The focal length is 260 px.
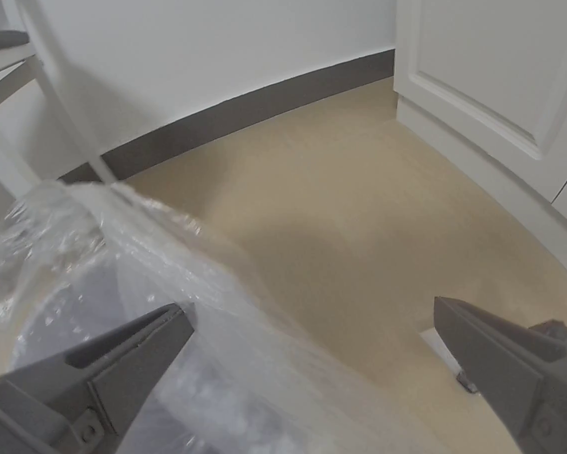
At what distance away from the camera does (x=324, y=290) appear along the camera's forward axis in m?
0.386

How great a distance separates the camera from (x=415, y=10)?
31.4 centimetres

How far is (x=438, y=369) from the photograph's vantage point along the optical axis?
0.285 meters

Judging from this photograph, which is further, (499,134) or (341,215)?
(341,215)

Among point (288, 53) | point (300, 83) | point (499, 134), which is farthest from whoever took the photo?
point (300, 83)

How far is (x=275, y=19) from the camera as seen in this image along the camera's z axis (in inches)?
18.80

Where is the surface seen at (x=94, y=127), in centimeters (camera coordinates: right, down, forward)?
(-46.3, -21.6, 52.2)

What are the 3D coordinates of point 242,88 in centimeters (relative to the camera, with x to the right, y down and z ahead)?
(-10.8, -34.0, 58.8)

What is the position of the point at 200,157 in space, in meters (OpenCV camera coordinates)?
(-0.215, -0.170, 0.634)

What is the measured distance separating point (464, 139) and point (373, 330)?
36.8cm

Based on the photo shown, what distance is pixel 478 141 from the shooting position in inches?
13.69

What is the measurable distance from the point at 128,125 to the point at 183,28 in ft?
0.870

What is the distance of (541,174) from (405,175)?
0.812ft

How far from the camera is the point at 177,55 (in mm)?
475

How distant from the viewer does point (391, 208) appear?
0.437 m

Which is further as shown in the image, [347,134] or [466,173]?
[347,134]

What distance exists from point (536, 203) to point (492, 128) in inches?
5.59

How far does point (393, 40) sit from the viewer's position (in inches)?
23.61

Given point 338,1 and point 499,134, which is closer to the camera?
point 499,134

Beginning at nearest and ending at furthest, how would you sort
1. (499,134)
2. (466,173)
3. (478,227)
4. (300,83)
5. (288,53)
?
(499,134) < (478,227) < (466,173) < (288,53) < (300,83)

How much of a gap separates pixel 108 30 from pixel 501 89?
2.387 ft

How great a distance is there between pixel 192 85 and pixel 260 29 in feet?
0.684

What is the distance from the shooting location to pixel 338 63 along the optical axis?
61.2cm
